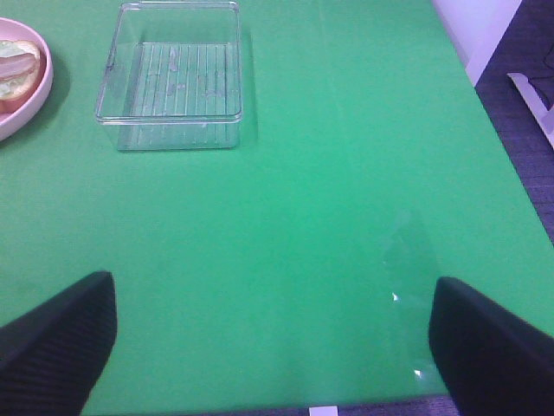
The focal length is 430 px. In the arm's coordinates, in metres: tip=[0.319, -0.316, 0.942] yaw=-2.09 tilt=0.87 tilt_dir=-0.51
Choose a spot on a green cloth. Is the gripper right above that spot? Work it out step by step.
Green cloth: at (275, 262)
Spot straight below the gripper: (270, 384)
Offset right in the image ≈ 0.004 m
Offset up in the image ≈ 0.094 m
Image right, in the arm's axes = (cos(yaw), sin(yaw)) = (cos(-2.09), sin(-2.09)) = (-0.496, -0.868)
Image up, in the arm's axes = (-sin(yaw), cos(yaw)) = (0.868, -0.496)
Move = offset right · image right + offset up · image up = 0.004 · (-0.496, -0.868) + 0.094 · (0.868, -0.496) = (0.080, -0.050) m
New position = tip + move = (0.319, -0.316) + (0.080, -0.050) = (0.399, -0.366) m
Length of the move = √(0.080² + (-0.050)²) = 0.094 m
Lined up (within 0.02 m)? 0.094 ≥ 0.02, so no
